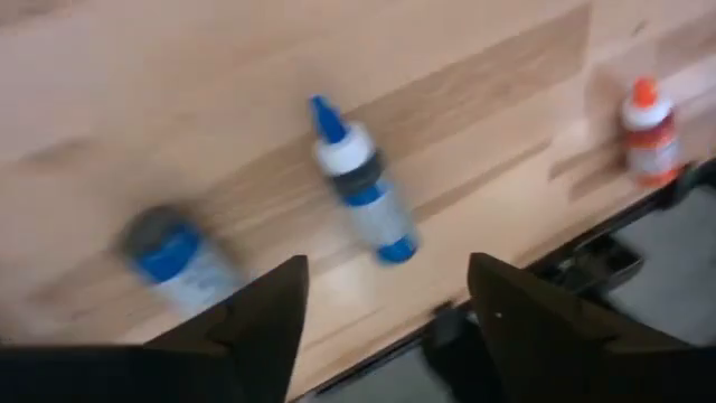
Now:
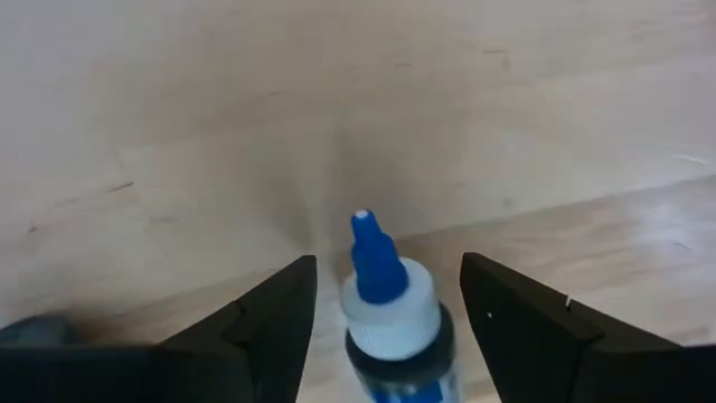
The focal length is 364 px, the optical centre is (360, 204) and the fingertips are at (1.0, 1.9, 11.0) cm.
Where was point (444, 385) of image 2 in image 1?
[377, 188]
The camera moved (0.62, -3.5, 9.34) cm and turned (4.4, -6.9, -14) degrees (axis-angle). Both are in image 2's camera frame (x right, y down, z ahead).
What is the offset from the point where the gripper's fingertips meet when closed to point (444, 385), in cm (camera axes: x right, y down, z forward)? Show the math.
In image 1: (377, 188)
Lens distortion: small
With the camera's turn undone = (377, 188) rotated by (-4.4, 6.9, 14) degrees = (421, 226)
Disparity in y = 226 - 385 = -159 px
Pixels from centre = 226 - 204 = 22 px
Depth = (focal length * move down - pixels from centre * move ahead) / disparity = (364 * (-3.5) - 22 * 9.34) / (-159) = (-1274 - 205.48) / (-159) = -1479.48 / (-159) = 9.3 cm
Right of the camera = (x - centre x) * depth / focal length = (444 - 360) * 9.3 / 364 = 2.1 cm
Down from the camera = (y - centre y) * depth / focal length = (385 - 204) * 9.3 / 364 = 4.6 cm
From the fingertips = (right, down, depth) - fingertips = (2.1, 4.6, 9.3) - (1.0, 1.9, 11.0) = (1.1, 2.7, -1.7) cm
Between the fingers? no
